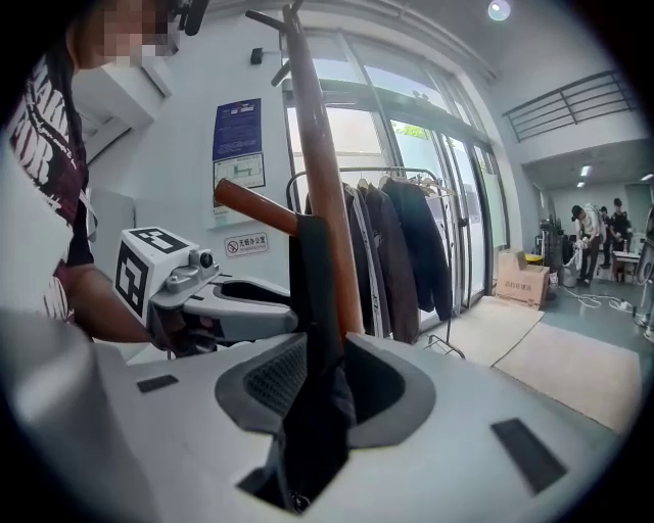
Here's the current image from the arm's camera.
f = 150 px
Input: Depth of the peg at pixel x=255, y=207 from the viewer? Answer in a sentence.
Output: Along the camera's viewing axis, the peg at pixel x=255, y=207 is 9.8 cm out.
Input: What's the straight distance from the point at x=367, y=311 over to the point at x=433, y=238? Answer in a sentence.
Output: Measured point to point, the point at x=367, y=311 and the point at x=433, y=238 are 43.9 cm apart.
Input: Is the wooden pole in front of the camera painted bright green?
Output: No, it is a reddish-brown colour.
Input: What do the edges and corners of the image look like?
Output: The corners are black and the view is curved, as if taken through a fisheye lens.
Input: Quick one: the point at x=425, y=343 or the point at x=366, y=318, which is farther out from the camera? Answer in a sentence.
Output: Of the point at x=366, y=318 and the point at x=425, y=343, the more remote from the camera is the point at x=425, y=343.
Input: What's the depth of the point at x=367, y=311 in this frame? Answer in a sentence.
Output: Along the camera's viewing axis, the point at x=367, y=311 is 59.1 cm out.
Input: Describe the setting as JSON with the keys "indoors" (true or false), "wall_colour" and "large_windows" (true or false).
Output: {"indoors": true, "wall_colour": "white", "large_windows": true}
